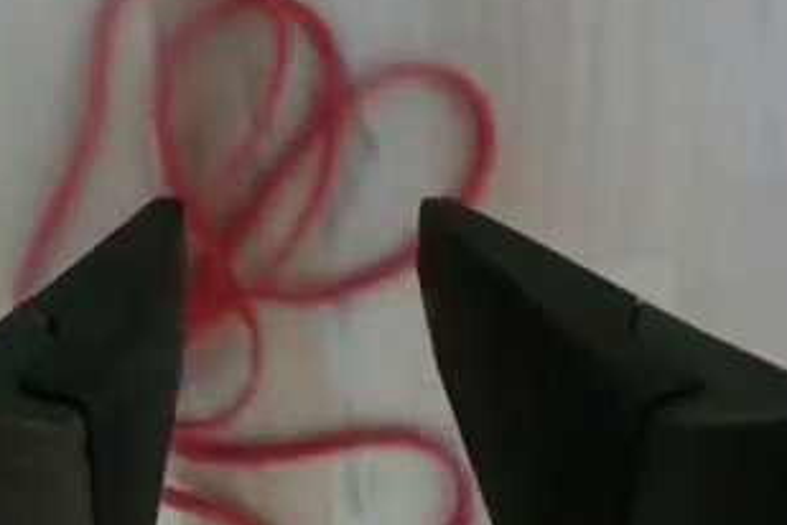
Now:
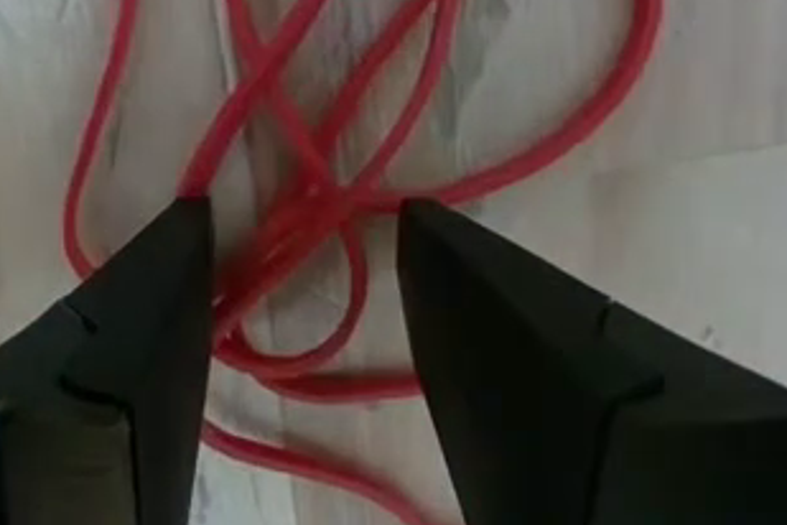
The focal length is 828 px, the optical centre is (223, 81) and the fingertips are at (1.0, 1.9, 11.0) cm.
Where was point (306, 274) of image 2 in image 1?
[210, 355]
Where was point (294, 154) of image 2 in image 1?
[203, 252]
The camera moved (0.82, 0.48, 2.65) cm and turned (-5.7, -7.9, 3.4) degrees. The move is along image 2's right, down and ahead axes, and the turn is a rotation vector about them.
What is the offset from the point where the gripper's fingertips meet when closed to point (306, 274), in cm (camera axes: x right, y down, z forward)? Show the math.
In image 1: (210, 355)
Lens distortion: small
Without the rotation = (210, 355) rotated by (5.7, 7.9, -3.4) degrees = (337, 265)
Shift in x = 337 − 306 = 31 px
Pixels from centre = 337 − 223 = 114 px
Depth = (focal length × move right − pixels from centre × move ahead) ÷ shift = (828 × 0.82 − 114 × 2.65) ÷ 31 = (678.96 − 302.1) ÷ 31 = 376.86 ÷ 31 = 12.2 cm
Right of the camera = (x − centre x) × depth ÷ focal length = (306 − 223) × 12.2 ÷ 828 = 1.2 cm
Down from the camera = (y − centre y) × depth ÷ focal length = (274 − 81) × 12.2 ÷ 828 = 2.8 cm
Offset = (right, down, depth) − fingertips = (1.2, 2.8, 12.2) − (1.0, 1.9, 11.0) = (0.2, 0.9, 1.2) cm
Would closing now pinch that exact spot? maybe
